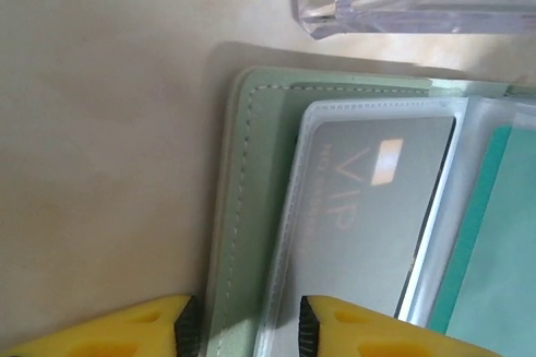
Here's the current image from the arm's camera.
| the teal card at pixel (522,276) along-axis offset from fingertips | 2.0 centimeters |
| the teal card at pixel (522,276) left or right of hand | Right |
